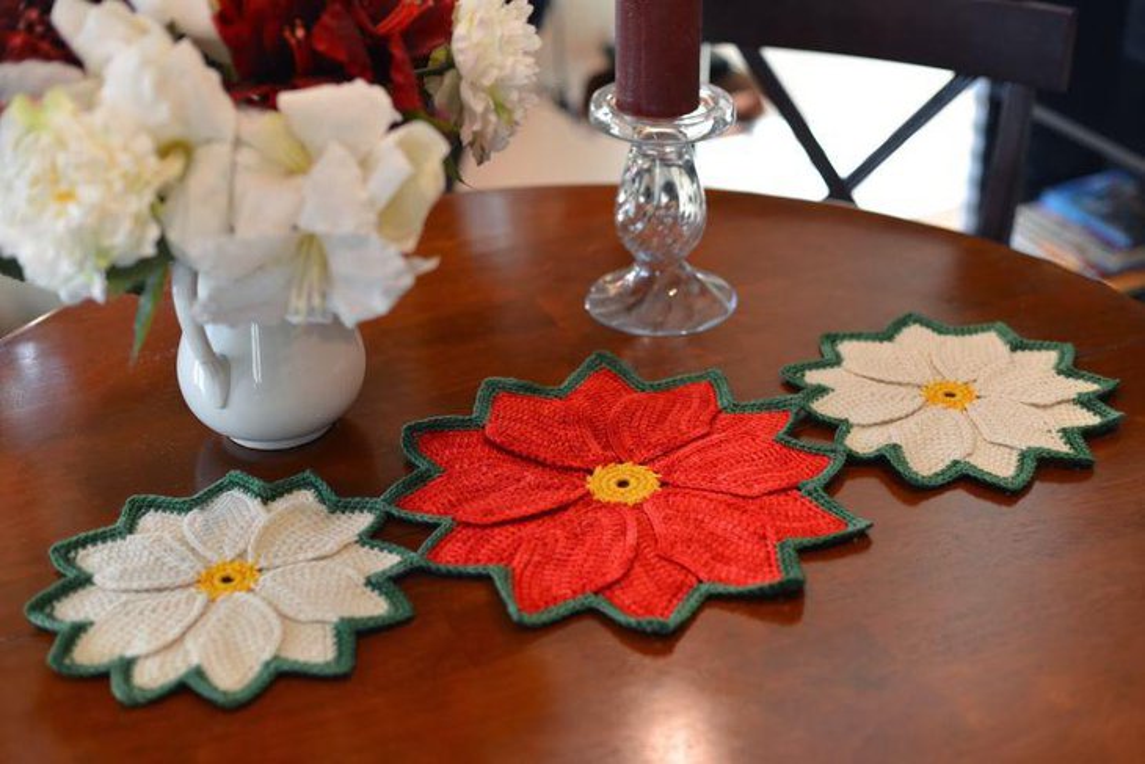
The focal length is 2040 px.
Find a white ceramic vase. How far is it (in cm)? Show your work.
Location: (265, 375)
Endpoints: (179, 350), (353, 400)
Apparent size = √((353 − 179)² + (400 − 350)²) = 181 px
Actual size ≈ 12.4 cm
Depth = focal length × actual size / apparent size = 2040 × 12.4 / 181 = 139.8 cm
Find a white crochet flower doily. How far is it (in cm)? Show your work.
Location: (223, 590)
Endpoints: (35, 622), (405, 559)
Apparent size = √((405 − 35)² + (622 − 559)²) = 375 px
Actual size ≈ 23.6 cm
Depth = focal length × actual size / apparent size = 2040 × 23.6 / 375 = 128.4 cm
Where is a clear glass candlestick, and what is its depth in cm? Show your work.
Location: (661, 223)
Endpoints: (657, 336), (664, 120)
Apparent size = √((664 − 657)² + (336 − 120)²) = 216 px
Actual size ≈ 16.6 cm
Depth = focal length × actual size / apparent size = 2040 × 16.6 / 216 = 156.8 cm
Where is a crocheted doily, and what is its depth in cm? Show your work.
Location: (618, 496)
Endpoints: (392, 491), (868, 524)
Apparent size = √((868 − 392)² + (524 − 491)²) = 477 px
Actual size ≈ 31.7 cm
Depth = focal length × actual size / apparent size = 2040 × 31.7 / 477 = 135.6 cm
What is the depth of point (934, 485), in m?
1.357
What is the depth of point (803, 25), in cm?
185.8
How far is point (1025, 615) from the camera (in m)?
1.253
